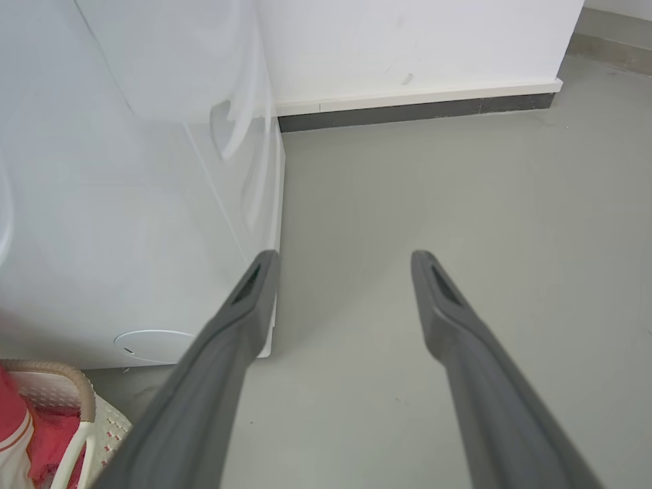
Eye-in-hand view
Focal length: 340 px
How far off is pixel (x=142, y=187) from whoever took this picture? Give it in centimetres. The depth is 21.9 cm.
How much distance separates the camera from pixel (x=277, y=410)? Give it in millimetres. Its depth is about 444 mm.
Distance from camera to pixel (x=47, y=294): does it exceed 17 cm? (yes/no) yes
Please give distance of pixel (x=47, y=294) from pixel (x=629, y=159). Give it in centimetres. approx 99.1 cm
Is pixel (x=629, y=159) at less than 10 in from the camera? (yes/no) no
